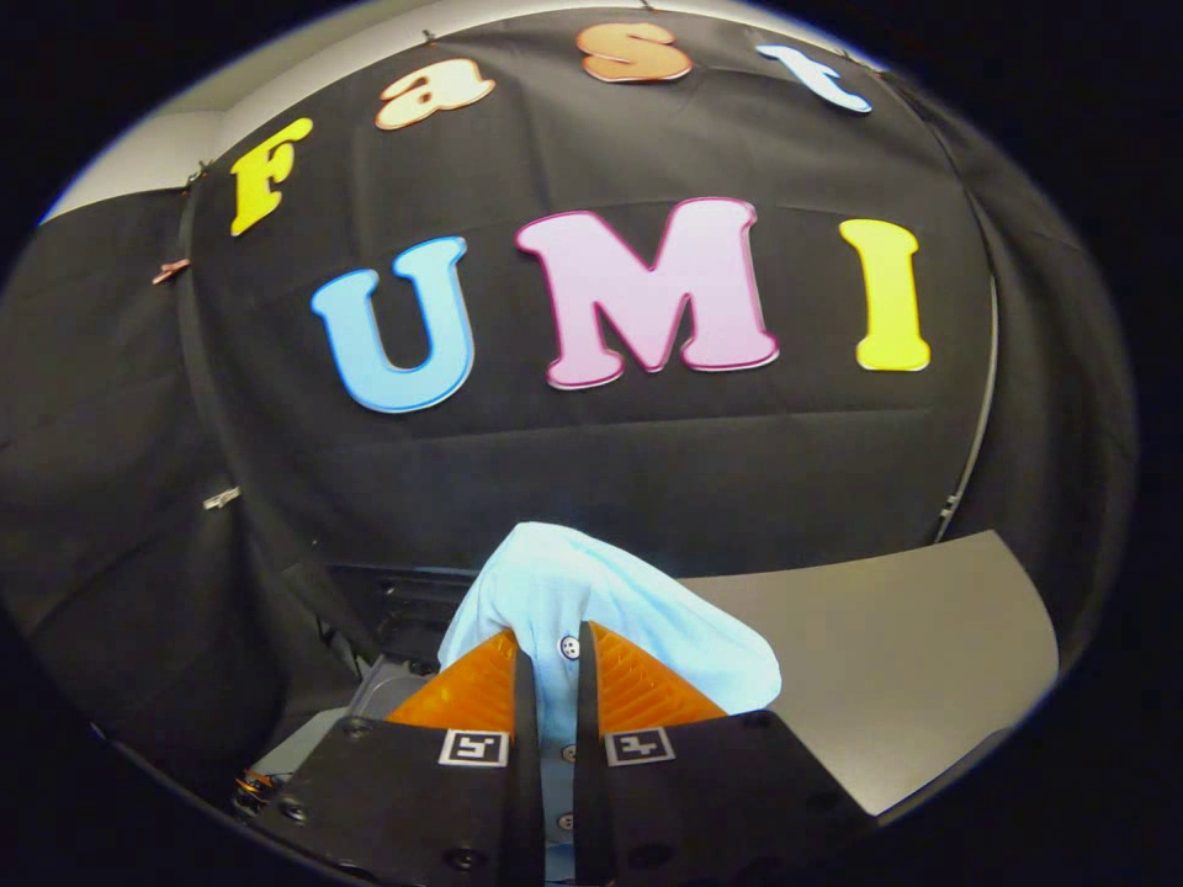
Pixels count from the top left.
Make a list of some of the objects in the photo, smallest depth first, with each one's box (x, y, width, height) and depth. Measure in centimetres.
pink letter M: [516, 197, 263, 192]; 51.1 cm
blue letter U: [311, 237, 162, 176]; 61.0 cm

